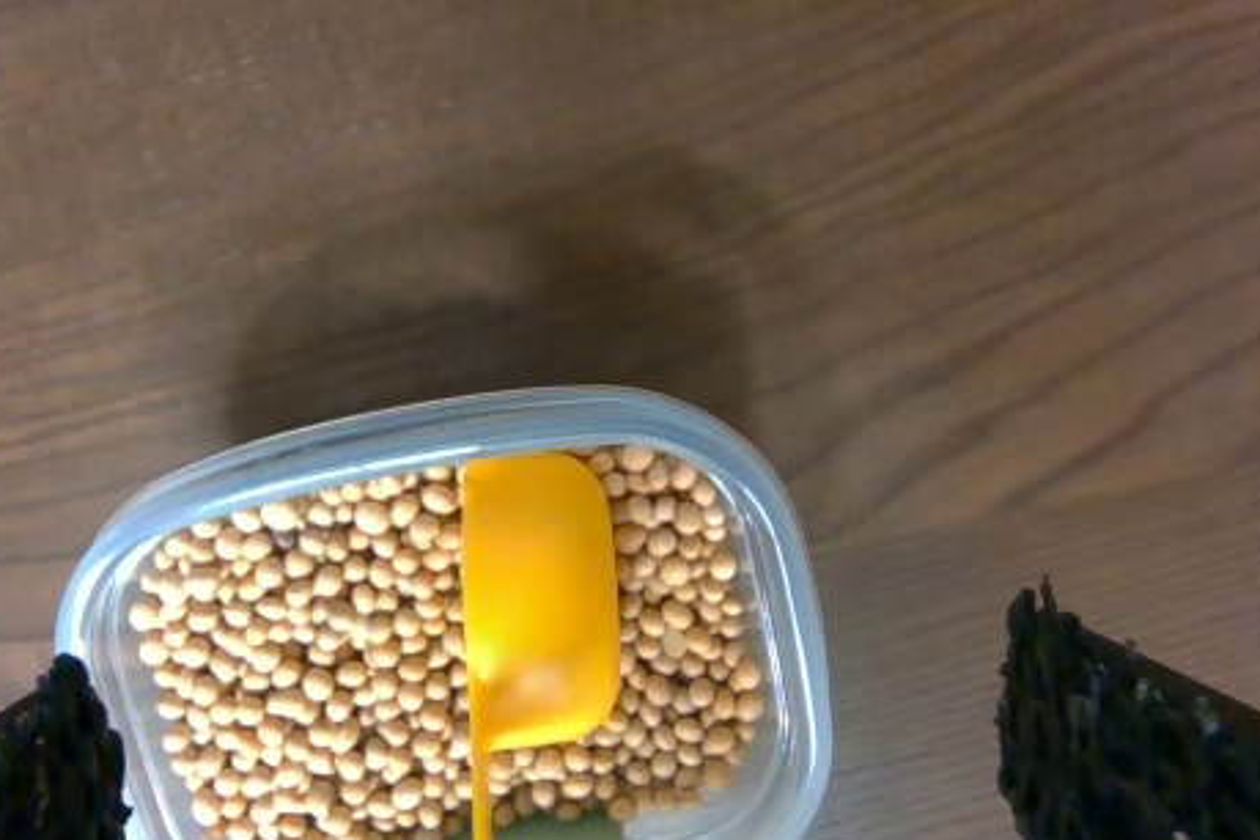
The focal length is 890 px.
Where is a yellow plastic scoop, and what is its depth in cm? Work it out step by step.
Pixel: (536, 566)
Edge pixels: (472, 677), (620, 670)
Size in the image = √((620 - 472)² + (677 - 670)²) = 148 px
Actual size ≈ 3.1 cm
Depth = focal length × actual size / size in the image = 890 × 3.1 / 148 = 18.6 cm
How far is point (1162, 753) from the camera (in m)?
0.07
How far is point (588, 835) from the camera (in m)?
0.21
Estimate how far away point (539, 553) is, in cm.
18.5
